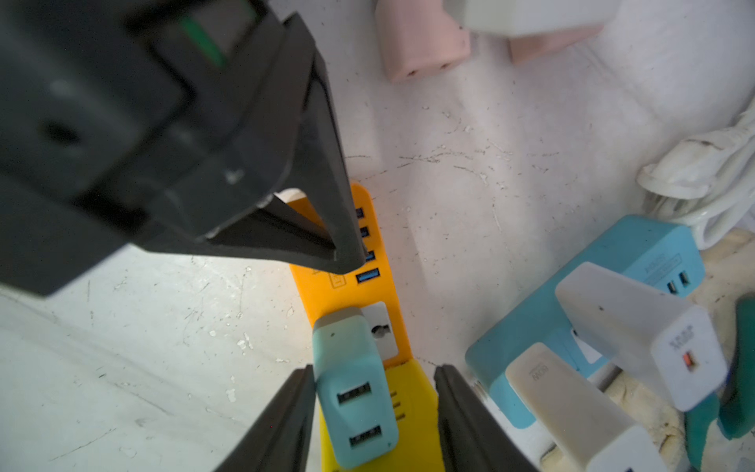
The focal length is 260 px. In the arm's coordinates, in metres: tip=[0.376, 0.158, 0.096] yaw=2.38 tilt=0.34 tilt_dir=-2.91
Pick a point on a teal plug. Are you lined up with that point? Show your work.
Teal plug: at (352, 388)
Going straight down, the gripper lands at: (372, 373)
Offset right in the picture ≈ -0.009 m
Offset up in the picture ≈ -0.004 m
Picture right, in the arm's axes = (cos(yaw), sin(yaw)) = (cos(2.38), sin(2.38)) = (-0.724, 0.690)
Picture up, in the arm's axes = (-sin(yaw), cos(yaw)) = (-0.690, -0.724)
Move = offset right × picture right + offset up × picture up = -0.009 × (-0.724, 0.690) + (-0.004) × (-0.690, -0.724) = (0.009, -0.003) m
New position = tip + move = (0.376, 0.158) + (0.009, -0.003) = (0.385, 0.155) m
Length of the move = √(0.009² + (-0.003)²) = 0.009 m
Lined up (within 0.02 m)? 0.009 < 0.02, so yes
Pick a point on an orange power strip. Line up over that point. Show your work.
Orange power strip: at (313, 293)
Going straight down, the gripper lands at: (372, 373)
Offset right in the picture ≈ -0.022 m
Offset up in the picture ≈ 0.013 m
Picture right, in the arm's axes = (cos(yaw), sin(yaw)) = (cos(2.38), sin(2.38)) = (-0.724, 0.690)
Picture up, in the arm's axes = (-sin(yaw), cos(yaw)) = (-0.690, -0.724)
Move = offset right × picture right + offset up × picture up = -0.022 × (-0.724, 0.690) + 0.013 × (-0.690, -0.724) = (0.007, -0.025) m
New position = tip + move = (0.376, 0.158) + (0.007, -0.025) = (0.383, 0.133) m
Length of the move = √(0.007² + (-0.025)²) = 0.026 m
Lined up before the move (within 0.02 m)? 0.026 ≥ 0.02, so no
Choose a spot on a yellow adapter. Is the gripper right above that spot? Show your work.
Yellow adapter: at (412, 391)
Going straight down, the gripper lands at: (372, 373)
Offset right in the picture ≈ 0.023 m
Offset up in the picture ≈ -0.029 m
Picture right, in the arm's axes = (cos(yaw), sin(yaw)) = (cos(2.38), sin(2.38)) = (-0.724, 0.690)
Picture up, in the arm's axes = (-sin(yaw), cos(yaw)) = (-0.690, -0.724)
Move = offset right × picture right + offset up × picture up = 0.023 × (-0.724, 0.690) + (-0.029) × (-0.690, -0.724) = (0.003, 0.037) m
New position = tip + move = (0.376, 0.158) + (0.003, 0.037) = (0.379, 0.195) m
Length of the move = √(0.003² + 0.037²) = 0.037 m
Lined up (within 0.02 m)? 0.037 ≥ 0.02, so no
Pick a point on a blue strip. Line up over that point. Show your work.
Blue strip: at (634, 262)
Going straight down, the gripper lands at: (372, 373)
Offset right in the picture ≈ 0.173 m
Offset up in the picture ≈ 0.020 m
Picture right, in the arm's axes = (cos(yaw), sin(yaw)) = (cos(2.38), sin(2.38)) = (-0.724, 0.690)
Picture up, in the arm's axes = (-sin(yaw), cos(yaw)) = (-0.690, -0.724)
Move = offset right × picture right + offset up × picture up = 0.173 × (-0.724, 0.690) + 0.020 × (-0.690, -0.724) = (-0.139, 0.105) m
New position = tip + move = (0.376, 0.158) + (-0.139, 0.105) = (0.237, 0.263) m
Length of the move = √((-0.139)² + 0.105²) = 0.174 m
Lined up before the move (within 0.02 m)? 0.174 ≥ 0.02, so no
